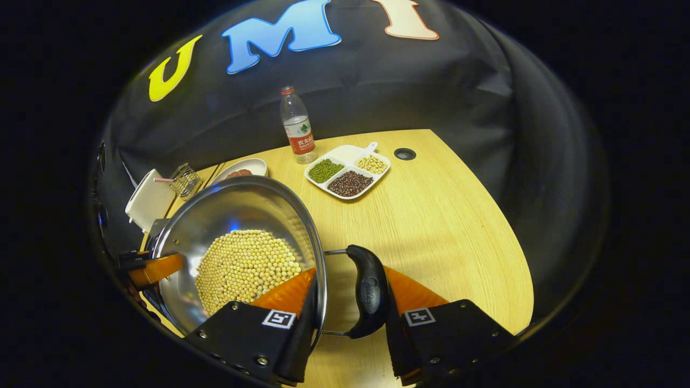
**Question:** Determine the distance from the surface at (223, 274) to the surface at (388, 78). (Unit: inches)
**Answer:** 23.8in

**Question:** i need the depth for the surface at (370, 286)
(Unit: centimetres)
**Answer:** 9.8cm

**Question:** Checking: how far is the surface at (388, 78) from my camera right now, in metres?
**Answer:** 0.363m

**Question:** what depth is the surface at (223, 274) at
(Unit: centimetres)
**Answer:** 16.8cm

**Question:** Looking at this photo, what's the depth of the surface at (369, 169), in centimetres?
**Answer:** 35.2cm

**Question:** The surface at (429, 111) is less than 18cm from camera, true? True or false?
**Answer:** false

